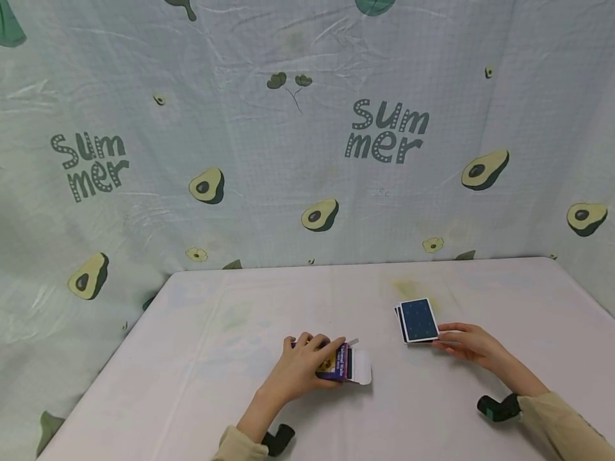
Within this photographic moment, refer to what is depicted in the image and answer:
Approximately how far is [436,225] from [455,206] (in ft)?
0.21

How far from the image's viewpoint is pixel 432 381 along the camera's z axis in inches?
19.65

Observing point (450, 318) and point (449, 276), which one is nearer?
point (450, 318)

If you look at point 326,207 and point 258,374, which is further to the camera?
point 326,207

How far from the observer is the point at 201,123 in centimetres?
61.6

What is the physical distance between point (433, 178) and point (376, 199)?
0.426 feet

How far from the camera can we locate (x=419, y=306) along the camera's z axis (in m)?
0.61

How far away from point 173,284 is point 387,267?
55.2 cm

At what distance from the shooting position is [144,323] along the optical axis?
69.1cm

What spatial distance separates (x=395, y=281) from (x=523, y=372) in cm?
33.9

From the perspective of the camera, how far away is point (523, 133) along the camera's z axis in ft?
1.90

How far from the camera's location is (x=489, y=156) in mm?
617

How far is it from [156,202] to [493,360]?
740 mm

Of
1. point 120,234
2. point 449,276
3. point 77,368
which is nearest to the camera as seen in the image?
point 77,368

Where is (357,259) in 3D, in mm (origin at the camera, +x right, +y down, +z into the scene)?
(132, 85, 794)

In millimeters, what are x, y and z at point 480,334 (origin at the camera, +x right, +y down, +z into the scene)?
(282, 188, 487)

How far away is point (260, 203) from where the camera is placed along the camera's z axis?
28.09 inches

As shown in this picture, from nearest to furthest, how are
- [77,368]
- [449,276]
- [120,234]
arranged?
1. [77,368]
2. [120,234]
3. [449,276]

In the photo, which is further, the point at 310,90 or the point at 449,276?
the point at 449,276

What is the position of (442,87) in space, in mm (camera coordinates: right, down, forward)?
(241, -284, 541)

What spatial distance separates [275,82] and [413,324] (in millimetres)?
567

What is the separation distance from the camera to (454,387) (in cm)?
48.4

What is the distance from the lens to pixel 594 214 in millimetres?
591
